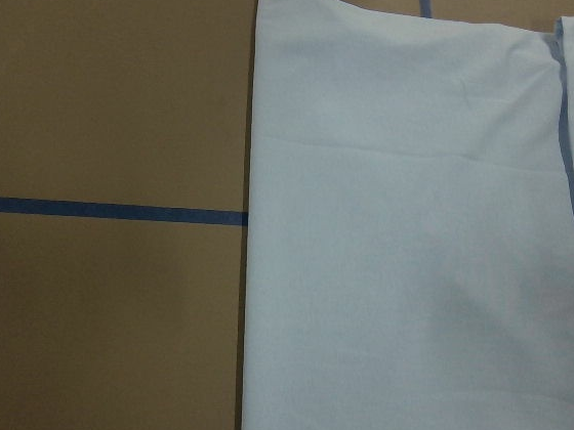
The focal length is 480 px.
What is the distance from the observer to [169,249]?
12.19 inches

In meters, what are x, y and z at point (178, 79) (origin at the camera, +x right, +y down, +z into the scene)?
(-0.079, -0.099, 0.349)

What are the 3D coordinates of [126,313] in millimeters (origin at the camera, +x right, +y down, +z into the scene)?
(-100, 61, 292)

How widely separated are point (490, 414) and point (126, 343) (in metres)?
0.24

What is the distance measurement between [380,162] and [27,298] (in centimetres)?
25.6

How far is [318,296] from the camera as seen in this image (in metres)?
0.32

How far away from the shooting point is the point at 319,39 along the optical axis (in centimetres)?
38.6

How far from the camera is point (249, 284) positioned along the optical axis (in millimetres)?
312

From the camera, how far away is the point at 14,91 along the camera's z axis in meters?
0.32

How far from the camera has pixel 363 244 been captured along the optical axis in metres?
0.34

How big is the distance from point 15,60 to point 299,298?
25.6cm

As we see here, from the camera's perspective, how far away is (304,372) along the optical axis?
0.30m

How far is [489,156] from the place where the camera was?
1.256ft

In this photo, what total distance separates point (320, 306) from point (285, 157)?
10.8 centimetres

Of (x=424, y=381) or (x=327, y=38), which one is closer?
(x=424, y=381)

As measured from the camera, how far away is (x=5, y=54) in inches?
12.87

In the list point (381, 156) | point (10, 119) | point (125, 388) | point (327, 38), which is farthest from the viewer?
point (327, 38)

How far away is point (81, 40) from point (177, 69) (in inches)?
2.80

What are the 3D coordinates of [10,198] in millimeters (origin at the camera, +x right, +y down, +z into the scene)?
(-176, -11, 298)

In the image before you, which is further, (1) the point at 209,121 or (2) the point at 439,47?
(2) the point at 439,47

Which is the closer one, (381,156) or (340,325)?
(340,325)

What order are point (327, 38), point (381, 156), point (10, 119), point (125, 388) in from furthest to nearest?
1. point (327, 38)
2. point (381, 156)
3. point (10, 119)
4. point (125, 388)
